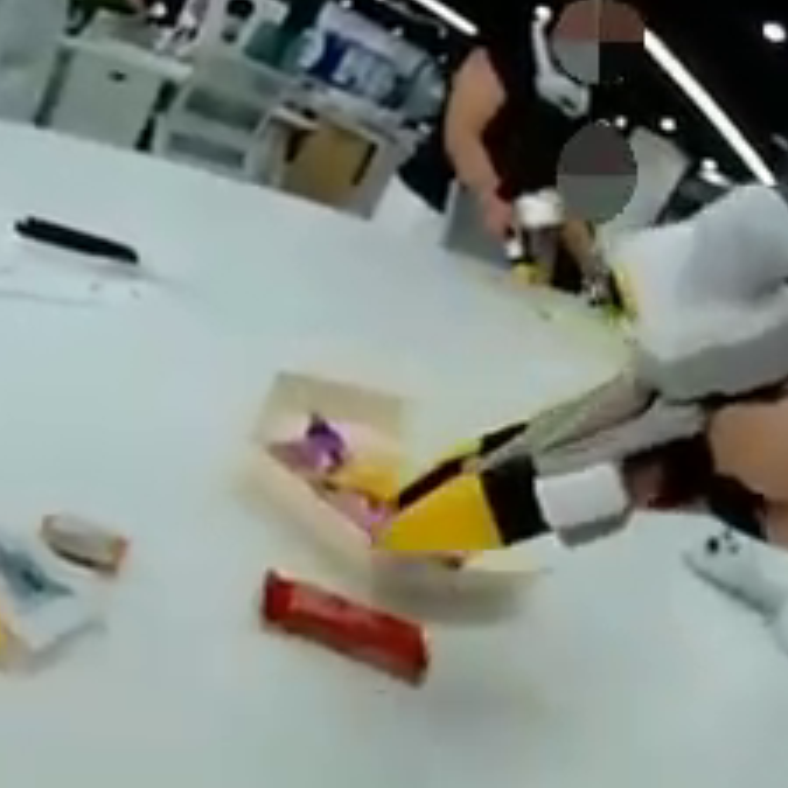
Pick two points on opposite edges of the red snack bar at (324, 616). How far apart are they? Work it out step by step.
Physical size ~ 8.5 cm
Endpoints: (263, 591), (428, 659)
Apparent size = sqrt((428 - 263)**2 + (659 - 591)**2) = 178 px
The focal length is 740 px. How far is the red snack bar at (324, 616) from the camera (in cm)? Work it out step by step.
Distance = focal length * physical size / apparent size = 740 * 8.5 / 178 = 35.3 cm
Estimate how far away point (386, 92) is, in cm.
500.0
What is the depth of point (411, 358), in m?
0.775
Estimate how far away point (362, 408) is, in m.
0.539
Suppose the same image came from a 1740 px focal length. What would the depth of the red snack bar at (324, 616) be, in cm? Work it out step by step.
Distance = focal length * physical size / apparent size = 1740 * 8.5 / 178 = 83.1 cm
